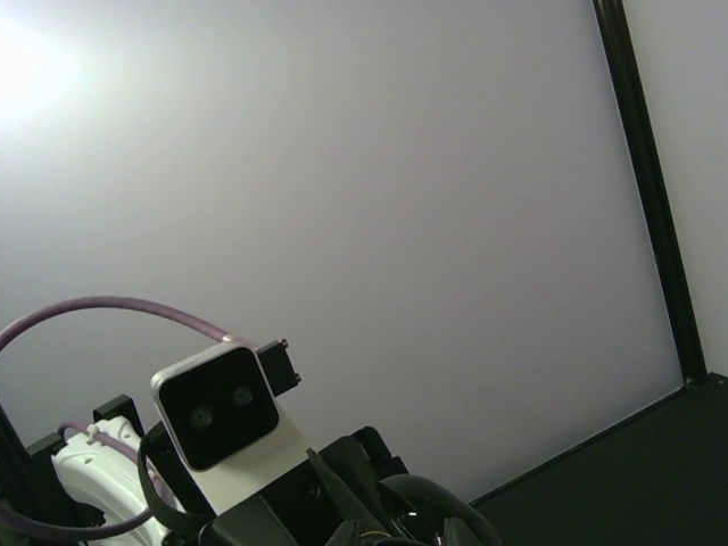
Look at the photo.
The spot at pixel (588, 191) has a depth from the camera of 78.1 cm.
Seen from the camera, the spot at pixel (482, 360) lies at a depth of 77.6 cm.
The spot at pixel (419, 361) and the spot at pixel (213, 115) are 45.4 cm apart.
